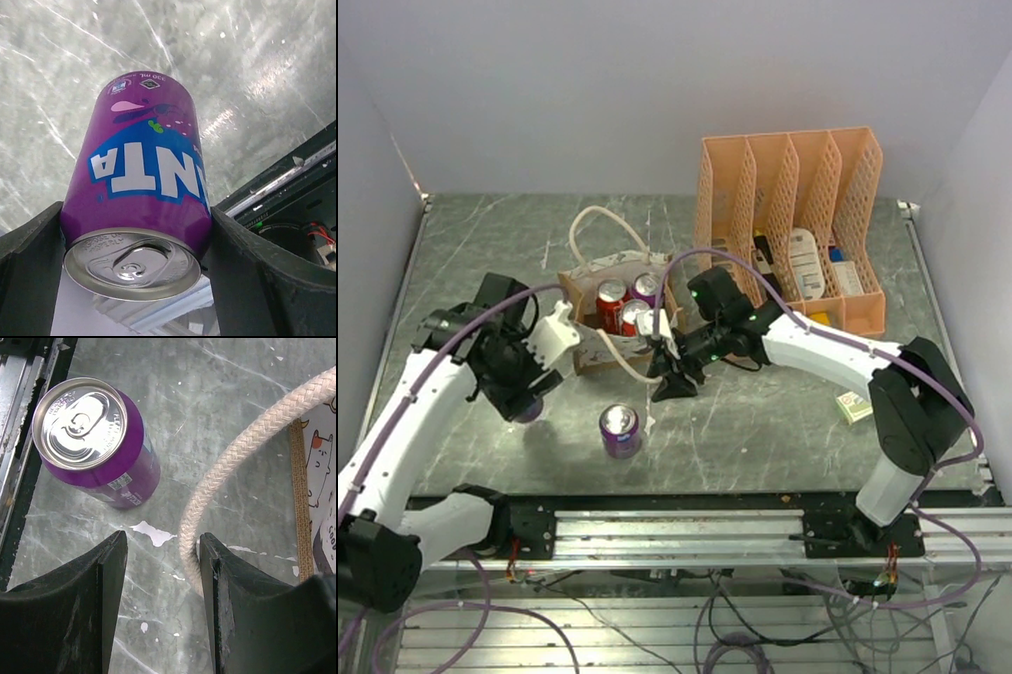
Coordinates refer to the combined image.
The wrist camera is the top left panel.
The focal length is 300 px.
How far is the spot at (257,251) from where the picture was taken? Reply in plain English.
Its depth is about 9.2 cm.
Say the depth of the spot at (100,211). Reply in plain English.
Depth: 10.7 cm.
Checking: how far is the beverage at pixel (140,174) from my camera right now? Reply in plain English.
11.4 cm from the camera.
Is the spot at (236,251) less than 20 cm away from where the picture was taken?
Yes.
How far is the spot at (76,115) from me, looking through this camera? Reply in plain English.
27.8 cm or so.
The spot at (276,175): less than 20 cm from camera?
No.
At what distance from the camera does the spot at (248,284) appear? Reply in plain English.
Looks like 9.1 cm.
